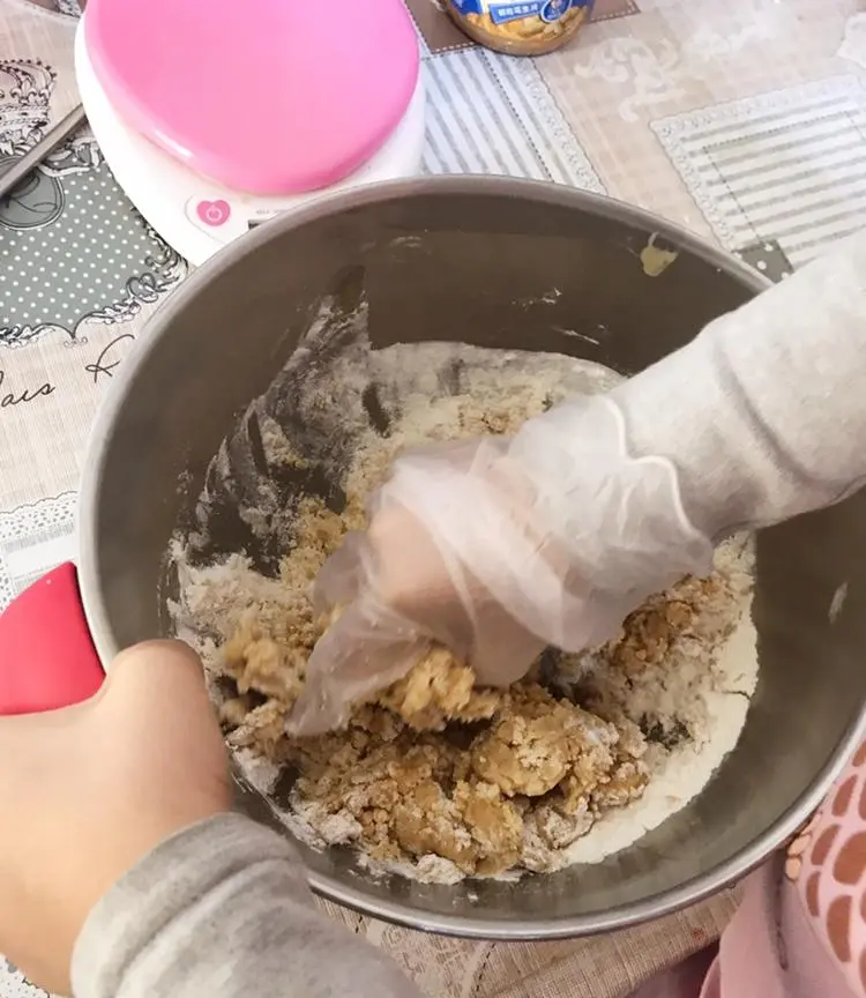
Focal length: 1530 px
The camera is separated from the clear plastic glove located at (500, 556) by 549 mm.
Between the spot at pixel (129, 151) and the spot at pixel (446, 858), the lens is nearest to the spot at pixel (446, 858).
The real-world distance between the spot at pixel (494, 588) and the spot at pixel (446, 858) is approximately 123 mm.
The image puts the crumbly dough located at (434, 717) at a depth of 620 mm.
